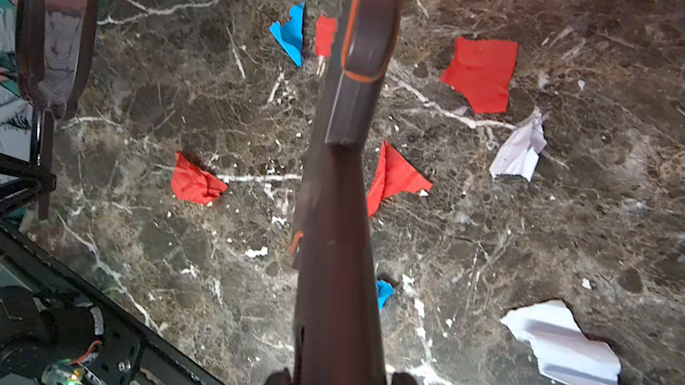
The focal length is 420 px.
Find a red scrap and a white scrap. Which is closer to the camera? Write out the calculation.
Red scrap: at (482, 73), depth ≈ 39.4 cm
White scrap: at (517, 150), depth ≈ 35.3 cm
Compare the depths: 35.3 < 39.4
Closer to the camera: white scrap
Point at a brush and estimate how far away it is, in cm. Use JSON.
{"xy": [357, 62], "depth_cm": 11.8}
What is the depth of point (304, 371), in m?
0.084
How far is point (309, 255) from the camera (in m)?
0.106
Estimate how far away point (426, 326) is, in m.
0.380
